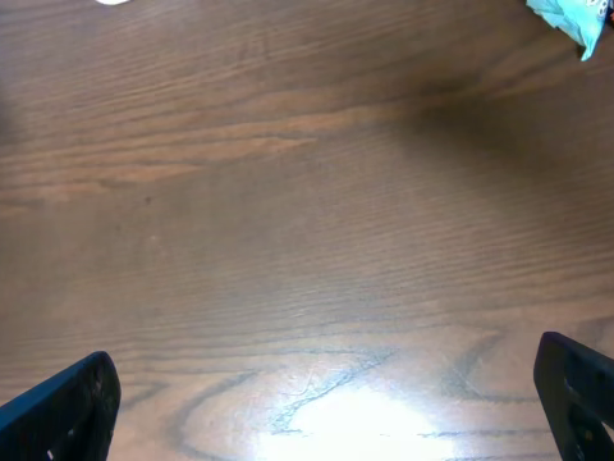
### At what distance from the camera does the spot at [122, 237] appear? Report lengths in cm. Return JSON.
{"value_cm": 38.1}

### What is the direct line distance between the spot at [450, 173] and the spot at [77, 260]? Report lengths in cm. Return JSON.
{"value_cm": 34.1}

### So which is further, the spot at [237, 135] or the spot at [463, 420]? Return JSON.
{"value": "spot at [237, 135]"}

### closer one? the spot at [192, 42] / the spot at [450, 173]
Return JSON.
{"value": "spot at [450, 173]"}

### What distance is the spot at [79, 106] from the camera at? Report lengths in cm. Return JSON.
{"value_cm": 40.6}

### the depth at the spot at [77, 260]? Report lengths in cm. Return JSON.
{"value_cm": 38.8}

